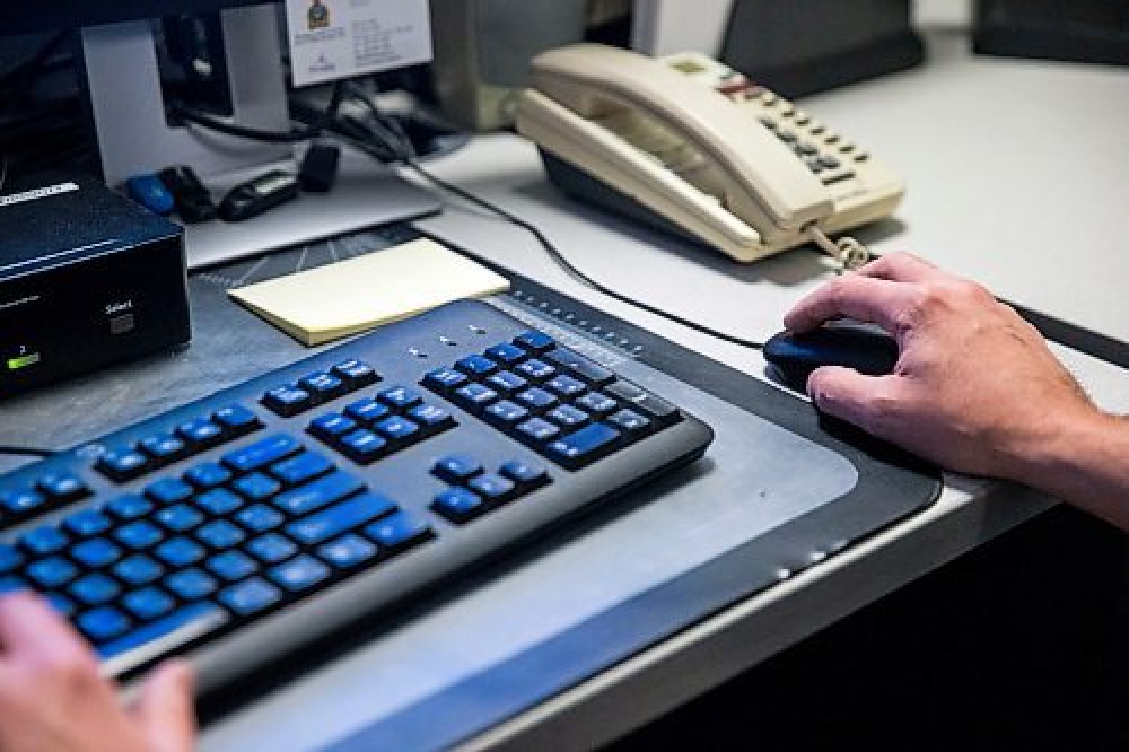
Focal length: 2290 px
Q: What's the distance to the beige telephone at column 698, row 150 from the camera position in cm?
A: 131.3cm
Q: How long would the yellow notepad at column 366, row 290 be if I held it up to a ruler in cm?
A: 14.6cm
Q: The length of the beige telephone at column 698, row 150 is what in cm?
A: 22.4cm
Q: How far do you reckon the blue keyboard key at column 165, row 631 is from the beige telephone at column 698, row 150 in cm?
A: 52.2cm
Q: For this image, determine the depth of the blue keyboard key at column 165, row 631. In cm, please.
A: 90.8cm
